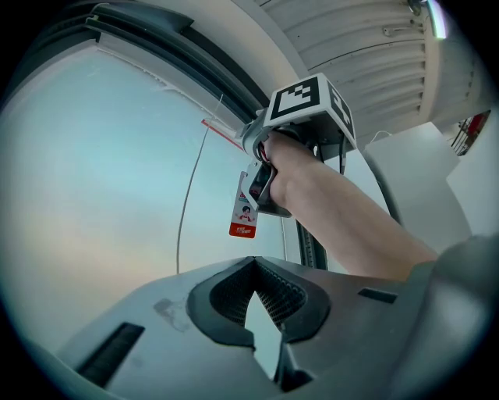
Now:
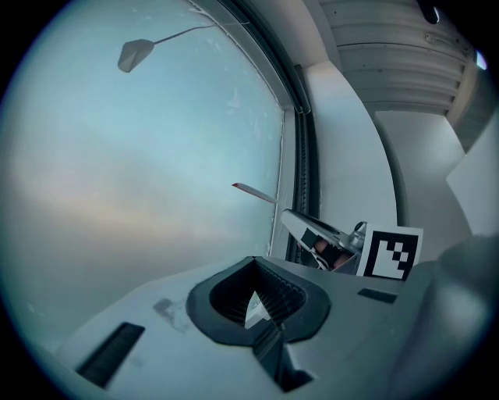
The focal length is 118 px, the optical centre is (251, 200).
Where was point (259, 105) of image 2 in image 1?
hidden
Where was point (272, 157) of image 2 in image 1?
[275, 235]
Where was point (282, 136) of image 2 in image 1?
hidden
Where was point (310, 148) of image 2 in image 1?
hidden
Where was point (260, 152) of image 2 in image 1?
[264, 242]
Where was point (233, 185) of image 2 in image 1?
hidden
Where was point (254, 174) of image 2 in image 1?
hidden
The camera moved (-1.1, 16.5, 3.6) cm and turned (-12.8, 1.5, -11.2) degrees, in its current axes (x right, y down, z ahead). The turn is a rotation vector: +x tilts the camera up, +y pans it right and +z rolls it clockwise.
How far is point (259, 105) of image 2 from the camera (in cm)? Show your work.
Same point in image 1: hidden, so can't triangulate
Estimated depth ~ 28.0 cm
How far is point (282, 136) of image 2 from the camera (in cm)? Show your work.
Same point in image 1: hidden, so can't triangulate
Estimated depth ~ 40.1 cm
